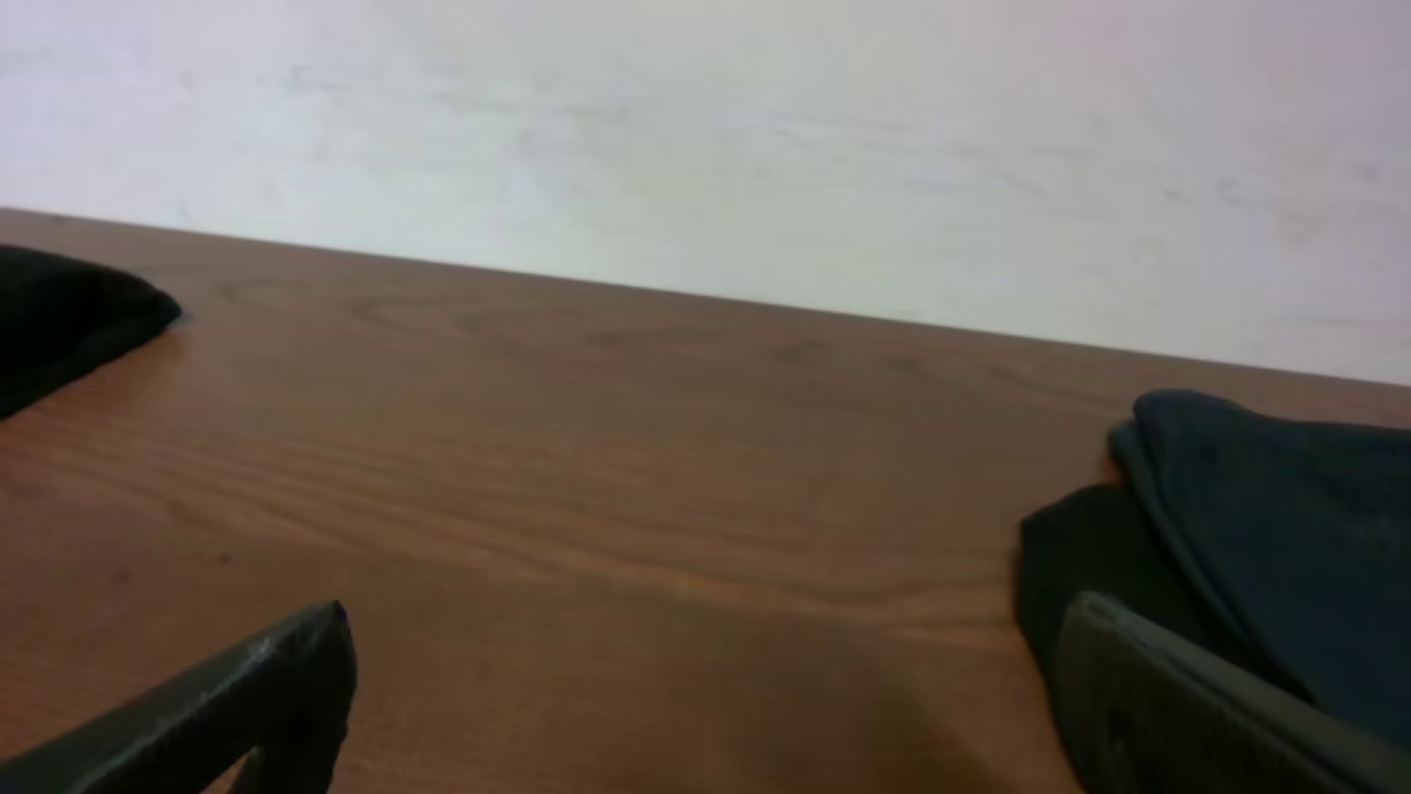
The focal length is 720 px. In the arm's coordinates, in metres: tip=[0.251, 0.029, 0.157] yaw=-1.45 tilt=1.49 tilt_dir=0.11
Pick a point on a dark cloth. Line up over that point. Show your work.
Dark cloth: at (1275, 497)
Spot straight below the gripper: below the image
Error right in the image ≈ 0.289 m
Error up in the image ≈ 0.215 m
Image right, in the arm's axes = (cos(yaw), sin(yaw)) = (cos(-1.45), sin(-1.45)) = (0.121, -0.993)
Image up, in the arm's axes = (-sin(yaw), cos(yaw)) = (0.993, 0.121)
Move = error right × image right + error up × image up = 0.289 × (0.121, -0.993) + 0.215 × (0.993, 0.121) = (0.248, -0.261) m
Goal = tip + move = (0.251, 0.029) + (0.248, -0.261) = (0.499, -0.232) m
Length of the move = √(0.248² + (-0.261)²) = 0.360 m
Lined up to begin with (within 0.02 m)? 0.360 ≥ 0.02, so no
